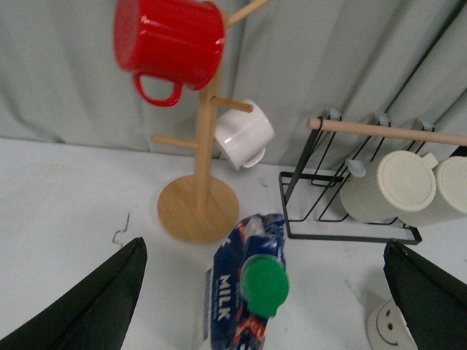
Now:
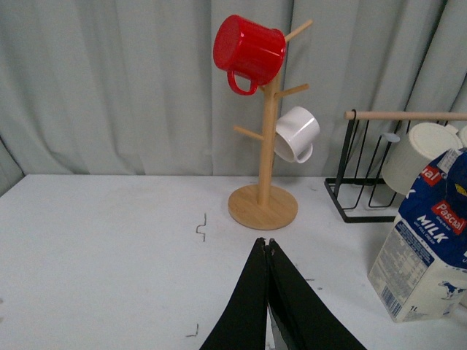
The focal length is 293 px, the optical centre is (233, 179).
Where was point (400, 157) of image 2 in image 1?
[363, 188]
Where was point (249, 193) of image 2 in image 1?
[186, 189]
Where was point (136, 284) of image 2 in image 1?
[22, 316]
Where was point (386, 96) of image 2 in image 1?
[368, 95]
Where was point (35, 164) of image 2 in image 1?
out of view
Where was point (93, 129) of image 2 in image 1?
out of view
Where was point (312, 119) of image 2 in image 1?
[265, 122]
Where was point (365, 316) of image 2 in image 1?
out of view
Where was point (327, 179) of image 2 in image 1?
[282, 173]
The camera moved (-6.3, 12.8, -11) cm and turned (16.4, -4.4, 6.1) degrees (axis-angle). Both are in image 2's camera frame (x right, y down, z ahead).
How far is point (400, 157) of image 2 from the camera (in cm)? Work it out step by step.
Same point in image 1: (363, 188)
Lens distortion: small
With the camera's turn undone = (363, 188) rotated by (-16.4, 4.4, -6.1) degrees = (403, 260)
Disparity in y = 260 - 157 = 103 px
Pixels from centre = 260 - 179 = 81 px
Depth = (focal length * move down - pixels from centre * move ahead) / disparity = (293 * 12.8 - 81 * (-11)) / 103 = (3750.4 - (-891)) / 103 = 4641.4 / 103 = 45.1 cm
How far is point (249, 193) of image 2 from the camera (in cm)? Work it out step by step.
Same point in image 1: (186, 189)
Lens distortion: small
With the camera's turn undone = (186, 189) rotated by (-16.4, 4.4, -6.1) degrees = (213, 280)
Disparity in y = 280 - 193 = 87 px
Pixels from centre = 280 - 179 = 101 px
Depth = (focal length * move down - pixels from centre * move ahead) / disparity = (293 * 12.8 - 101 * (-11)) / 87 = (3750.4 - (-1111)) / 87 = 4861.4 / 87 = 55.9 cm
